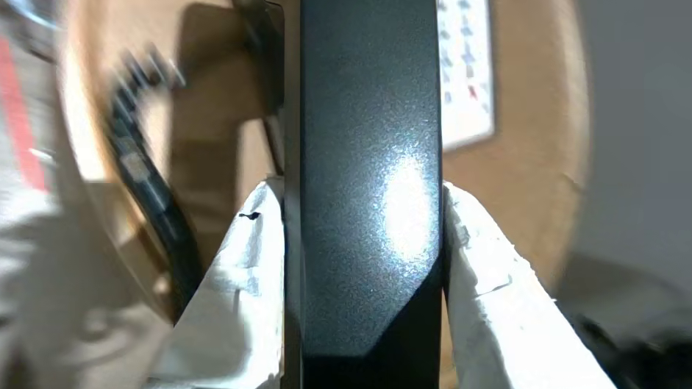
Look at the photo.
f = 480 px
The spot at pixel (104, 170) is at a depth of 21.6cm.
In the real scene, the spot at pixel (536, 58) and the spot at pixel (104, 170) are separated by 36.0cm, point to point.
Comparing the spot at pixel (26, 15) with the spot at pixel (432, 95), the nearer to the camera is the spot at pixel (432, 95).
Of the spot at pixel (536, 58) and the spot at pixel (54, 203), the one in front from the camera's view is the spot at pixel (54, 203).
